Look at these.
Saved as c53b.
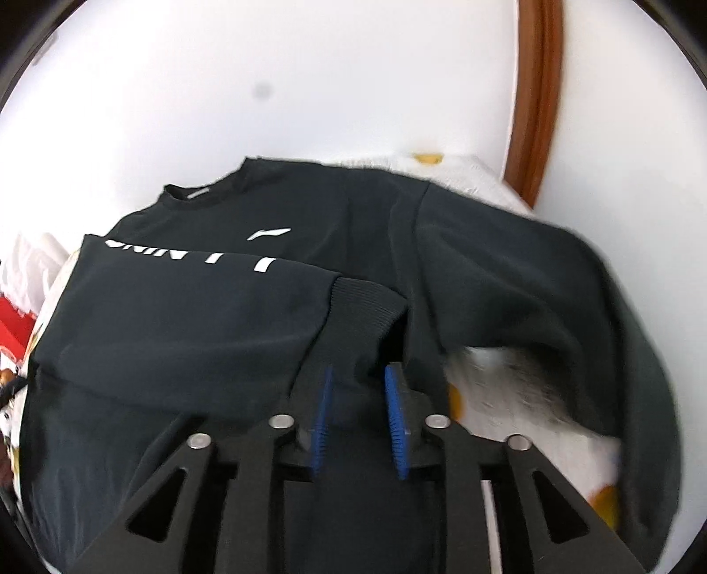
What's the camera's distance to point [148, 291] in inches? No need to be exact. 8 inches
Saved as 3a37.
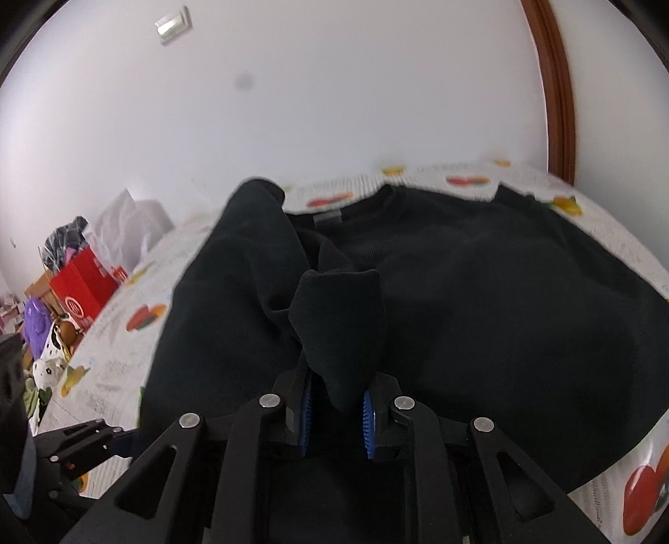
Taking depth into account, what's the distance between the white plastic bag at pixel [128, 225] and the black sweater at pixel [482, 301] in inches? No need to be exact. 30 inches
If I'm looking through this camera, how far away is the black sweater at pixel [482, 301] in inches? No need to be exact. 6 inches
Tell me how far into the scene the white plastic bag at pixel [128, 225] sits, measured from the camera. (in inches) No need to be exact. 21 inches
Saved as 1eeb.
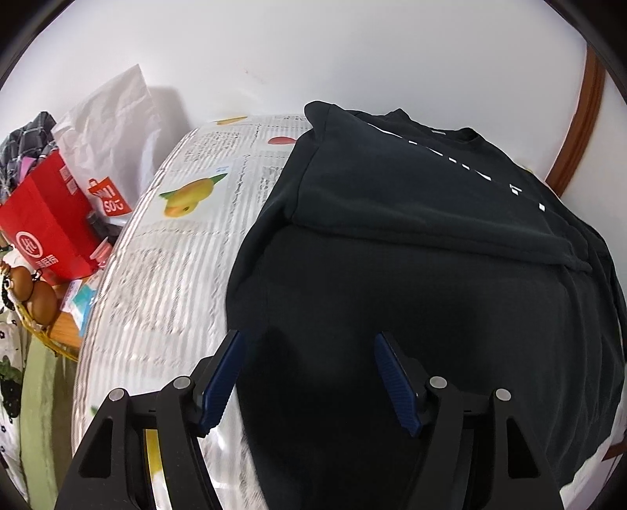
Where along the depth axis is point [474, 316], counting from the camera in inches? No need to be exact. 6 inches
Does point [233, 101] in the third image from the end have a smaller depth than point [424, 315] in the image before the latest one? No
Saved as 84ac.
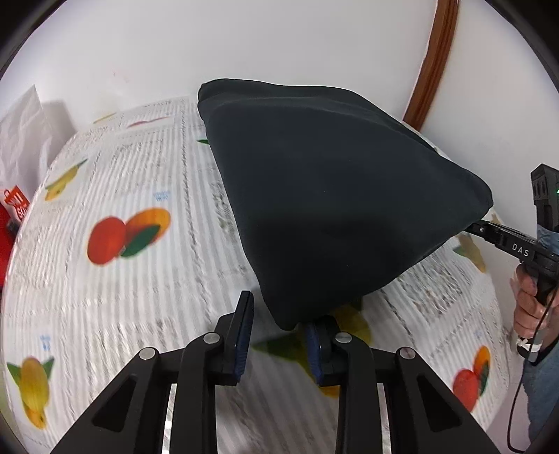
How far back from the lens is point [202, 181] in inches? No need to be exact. 7 inches
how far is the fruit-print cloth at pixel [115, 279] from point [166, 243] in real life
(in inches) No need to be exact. 2 inches
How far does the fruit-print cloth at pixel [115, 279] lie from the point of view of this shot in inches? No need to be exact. 5 inches
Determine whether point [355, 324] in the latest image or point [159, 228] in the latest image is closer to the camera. Point [355, 324] in the latest image
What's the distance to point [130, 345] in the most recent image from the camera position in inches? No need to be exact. 4 inches
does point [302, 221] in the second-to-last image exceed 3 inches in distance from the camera Yes
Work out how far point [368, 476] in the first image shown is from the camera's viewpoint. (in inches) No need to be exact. 5 inches
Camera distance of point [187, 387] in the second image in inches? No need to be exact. 5 inches
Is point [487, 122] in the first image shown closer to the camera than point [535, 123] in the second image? Yes
